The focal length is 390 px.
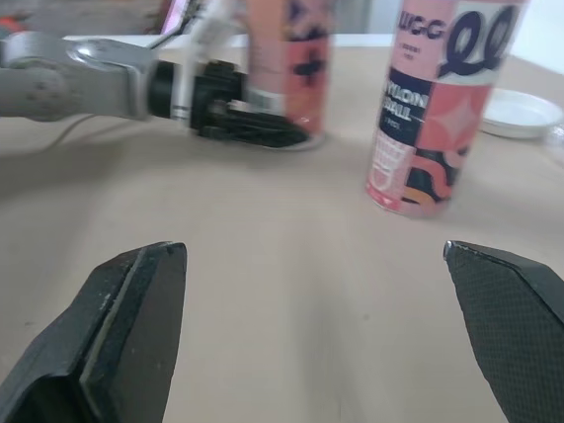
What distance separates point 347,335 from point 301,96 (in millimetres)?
201

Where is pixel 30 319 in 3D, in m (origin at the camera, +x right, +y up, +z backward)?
(-0.124, -0.053, -0.186)

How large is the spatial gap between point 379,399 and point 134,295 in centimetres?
13.3

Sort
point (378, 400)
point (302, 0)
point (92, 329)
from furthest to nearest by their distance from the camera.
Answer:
point (302, 0), point (378, 400), point (92, 329)

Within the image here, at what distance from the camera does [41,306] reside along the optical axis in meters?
0.193

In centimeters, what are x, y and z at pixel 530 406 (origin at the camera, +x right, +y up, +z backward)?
(4.5, -3.5, -6.9)

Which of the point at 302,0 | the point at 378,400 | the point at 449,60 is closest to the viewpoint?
the point at 378,400

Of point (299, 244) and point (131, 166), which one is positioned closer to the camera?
point (299, 244)

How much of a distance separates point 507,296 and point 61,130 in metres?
0.394

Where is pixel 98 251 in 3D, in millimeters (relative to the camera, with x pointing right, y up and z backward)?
(-110, -24, -229)

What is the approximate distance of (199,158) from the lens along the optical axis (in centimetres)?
32.9

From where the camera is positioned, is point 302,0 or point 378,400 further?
point 302,0

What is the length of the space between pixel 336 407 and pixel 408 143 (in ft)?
0.540

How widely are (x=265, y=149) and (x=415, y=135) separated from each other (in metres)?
0.144

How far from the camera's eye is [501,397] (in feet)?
0.255

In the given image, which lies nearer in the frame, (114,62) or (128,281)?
(128,281)

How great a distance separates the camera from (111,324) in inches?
2.38

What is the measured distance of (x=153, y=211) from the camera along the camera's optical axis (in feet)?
0.870

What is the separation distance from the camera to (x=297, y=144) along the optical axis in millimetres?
346

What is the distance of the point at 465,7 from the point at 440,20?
0.044ft

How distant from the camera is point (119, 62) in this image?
1.027 feet

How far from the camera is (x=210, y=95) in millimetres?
325

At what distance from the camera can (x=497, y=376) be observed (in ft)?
0.261
